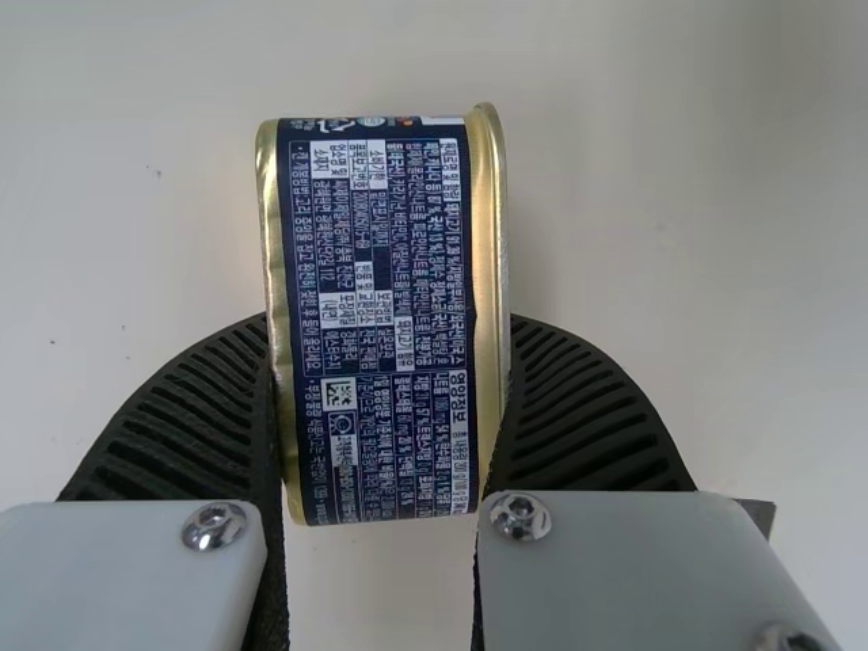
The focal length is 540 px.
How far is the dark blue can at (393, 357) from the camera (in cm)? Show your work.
Physical span ≈ 7.8 cm
Endpoints: (376, 118), (406, 518)
Span in pixels = √((406 − 376)² + (518 − 118)²) = 401 px
Distance = focal length × physical span / span in pixels = 540 × 7.8 / 401 = 10.5 cm
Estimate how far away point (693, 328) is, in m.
0.21
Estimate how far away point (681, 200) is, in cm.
20.2
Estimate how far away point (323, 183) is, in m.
0.10
